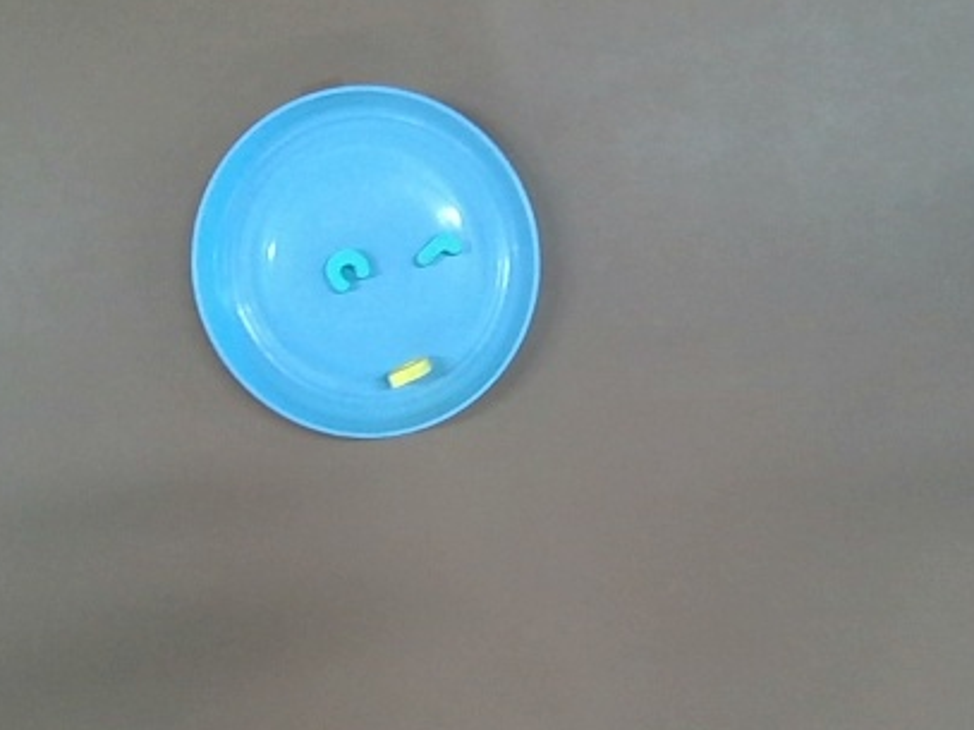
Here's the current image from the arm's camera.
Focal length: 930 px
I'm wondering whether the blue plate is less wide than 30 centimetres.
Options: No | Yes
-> Yes
